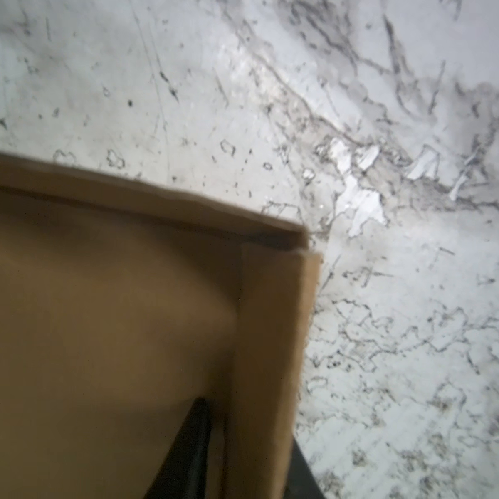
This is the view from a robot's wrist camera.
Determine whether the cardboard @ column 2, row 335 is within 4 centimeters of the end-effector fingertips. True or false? false
